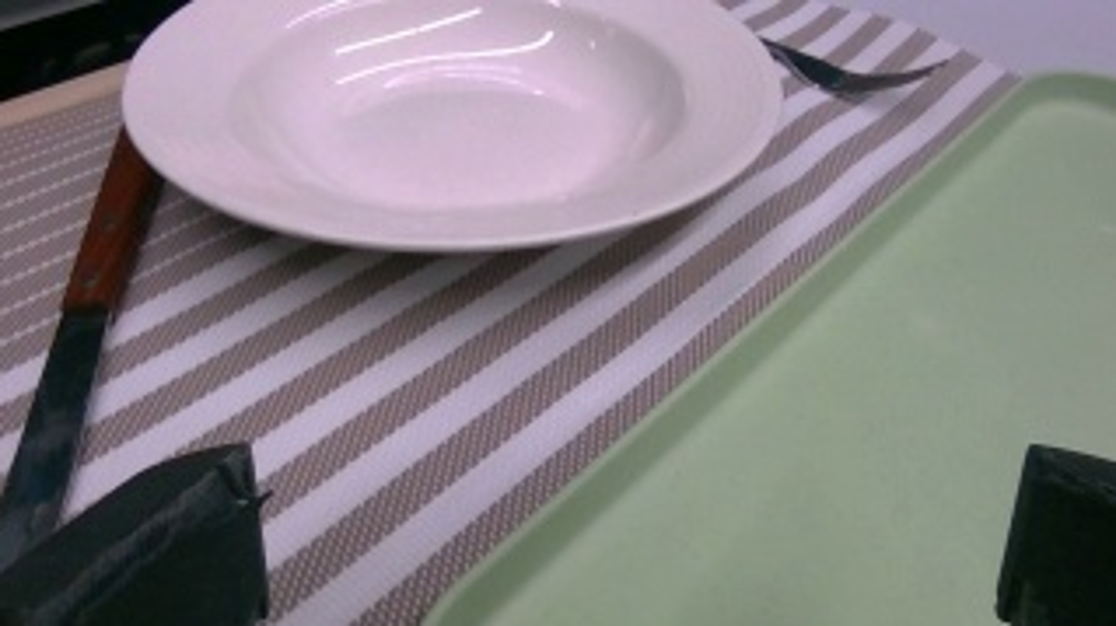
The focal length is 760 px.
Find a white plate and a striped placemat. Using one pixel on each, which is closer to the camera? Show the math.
White plate: pixel (376, 124), depth ≈ 28.0 cm
Striped placemat: pixel (425, 382), depth ≈ 20.7 cm
Comparison: 20.7 < 28.0
Closer: striped placemat
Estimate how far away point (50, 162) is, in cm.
26.5
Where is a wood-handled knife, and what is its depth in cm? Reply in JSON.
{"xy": [29, 505], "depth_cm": 17.4}
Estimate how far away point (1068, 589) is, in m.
0.08
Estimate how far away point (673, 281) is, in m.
0.24
